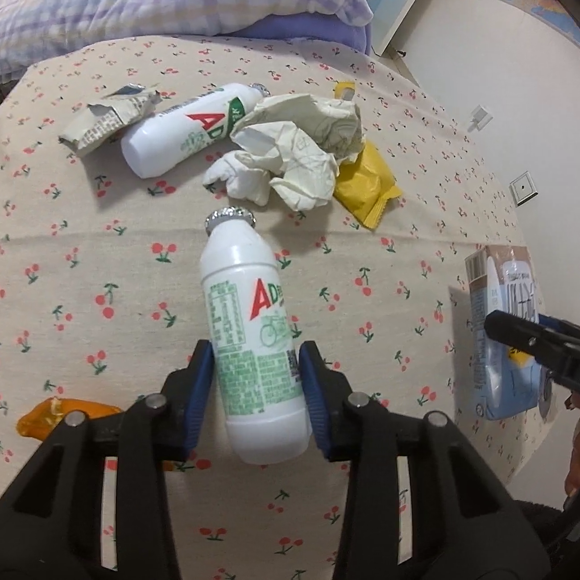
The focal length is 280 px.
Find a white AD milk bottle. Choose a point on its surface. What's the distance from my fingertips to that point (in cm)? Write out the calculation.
Where the fingertips would meet: pixel (255, 352), depth ≈ 13.1 cm
White AD milk bottle: pixel (254, 330), depth ≈ 10.4 cm
Ahead = object depth - fingertip depth = 10.4 - 13.1 = -2.7 cm
Right of the fingertips ≈ -0.1 cm
Down from the fingertips ≈ -1.6 cm
Distance = sqrt(ahead^2 + right^2 + down^2) = sqrt((-2.7)^2 + (-0.1)^2 + (-1.6)^2) = 3.1 cm
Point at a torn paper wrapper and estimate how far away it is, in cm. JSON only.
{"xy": [106, 121], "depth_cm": 12.3}
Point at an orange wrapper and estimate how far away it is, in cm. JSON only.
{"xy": [44, 417], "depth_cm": 8.5}
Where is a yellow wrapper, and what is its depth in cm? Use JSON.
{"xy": [365, 179], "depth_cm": 17.7}
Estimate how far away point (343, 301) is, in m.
0.16
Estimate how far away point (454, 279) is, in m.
0.20
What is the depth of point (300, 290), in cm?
15.4
